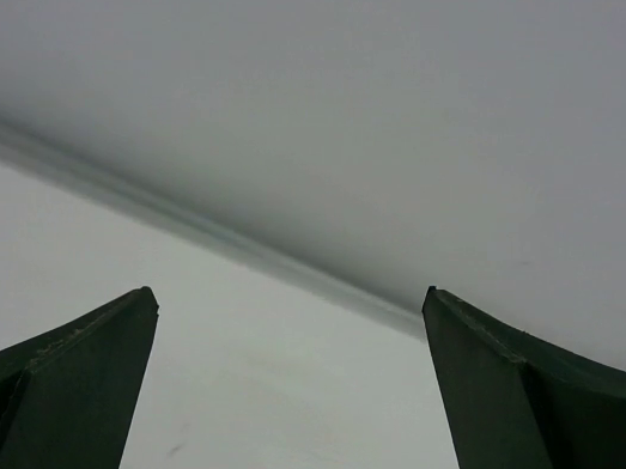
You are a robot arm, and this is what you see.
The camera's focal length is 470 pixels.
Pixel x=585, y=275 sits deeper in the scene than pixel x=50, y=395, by 472 millimeters.
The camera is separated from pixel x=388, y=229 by 554 millimeters.
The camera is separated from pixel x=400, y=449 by 514 millimeters.
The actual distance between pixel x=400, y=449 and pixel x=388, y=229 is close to 248 millimeters.
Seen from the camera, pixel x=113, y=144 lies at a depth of 522 millimeters.
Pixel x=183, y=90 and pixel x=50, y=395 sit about 415 millimeters from each other.
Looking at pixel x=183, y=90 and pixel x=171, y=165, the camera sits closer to pixel x=183, y=90.
